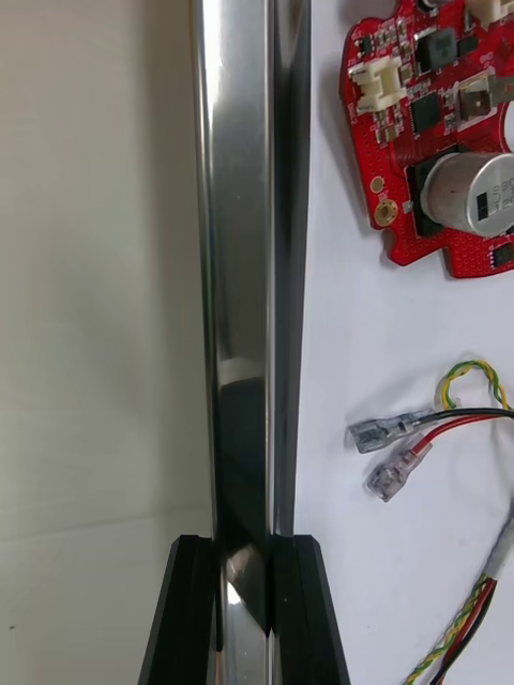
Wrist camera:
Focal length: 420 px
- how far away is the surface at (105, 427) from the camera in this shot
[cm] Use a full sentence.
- Measured from the camera, the surface at (105, 427) is 12.5 cm away.
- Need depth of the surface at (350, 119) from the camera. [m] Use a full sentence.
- The surface at (350, 119) lies at roughly 0.108 m from the camera.
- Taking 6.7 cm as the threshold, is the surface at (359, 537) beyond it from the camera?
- Yes
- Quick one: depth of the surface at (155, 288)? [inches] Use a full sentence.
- The camera sees the surface at (155, 288) at a depth of 4.5 in.
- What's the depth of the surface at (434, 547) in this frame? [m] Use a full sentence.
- The camera sees the surface at (434, 547) at a depth of 0.165 m.
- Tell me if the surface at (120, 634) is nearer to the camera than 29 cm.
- Yes
